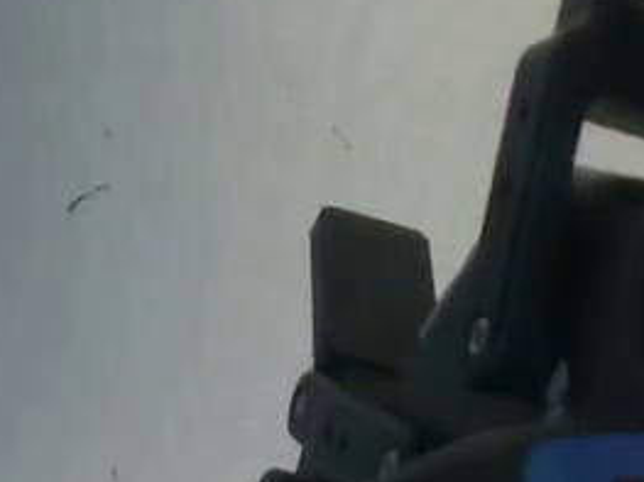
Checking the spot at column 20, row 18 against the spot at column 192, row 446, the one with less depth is the spot at column 20, row 18.
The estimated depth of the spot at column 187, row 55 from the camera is 40.9cm.
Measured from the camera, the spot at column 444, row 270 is 46.5cm away.
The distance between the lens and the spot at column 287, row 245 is 45.8cm.
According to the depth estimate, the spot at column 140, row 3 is 39.8cm from the camera.
